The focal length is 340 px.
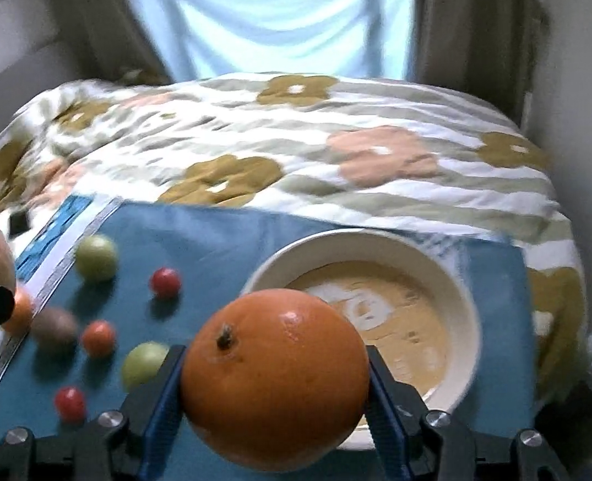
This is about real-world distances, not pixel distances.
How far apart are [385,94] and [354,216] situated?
0.588 meters

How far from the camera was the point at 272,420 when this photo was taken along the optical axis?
7.3cm

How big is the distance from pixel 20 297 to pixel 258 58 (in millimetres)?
1490

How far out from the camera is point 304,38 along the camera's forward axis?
1339mm

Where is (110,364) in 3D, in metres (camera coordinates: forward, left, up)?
(0.269, 0.175, -0.116)

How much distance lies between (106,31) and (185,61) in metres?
0.476

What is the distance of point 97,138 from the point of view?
39.88 inches

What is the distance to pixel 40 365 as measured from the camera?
265 millimetres

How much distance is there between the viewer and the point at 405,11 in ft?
3.799

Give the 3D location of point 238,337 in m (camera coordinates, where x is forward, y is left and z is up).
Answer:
(0.087, 0.015, -0.026)

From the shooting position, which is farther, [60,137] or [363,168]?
[60,137]

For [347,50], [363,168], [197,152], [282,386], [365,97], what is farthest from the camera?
[347,50]

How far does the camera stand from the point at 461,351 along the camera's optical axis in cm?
24.0

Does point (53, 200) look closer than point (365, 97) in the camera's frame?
Yes

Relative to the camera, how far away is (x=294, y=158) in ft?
2.649

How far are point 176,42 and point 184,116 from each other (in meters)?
0.740

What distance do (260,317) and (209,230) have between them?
314 mm

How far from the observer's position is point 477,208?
65.0 cm

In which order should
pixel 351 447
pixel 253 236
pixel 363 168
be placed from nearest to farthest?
1. pixel 351 447
2. pixel 253 236
3. pixel 363 168

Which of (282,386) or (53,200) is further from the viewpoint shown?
(53,200)

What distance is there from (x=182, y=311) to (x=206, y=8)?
5.115 feet

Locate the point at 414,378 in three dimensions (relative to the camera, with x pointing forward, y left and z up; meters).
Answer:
(0.243, -0.097, -0.108)

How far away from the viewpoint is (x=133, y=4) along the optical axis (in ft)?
4.034
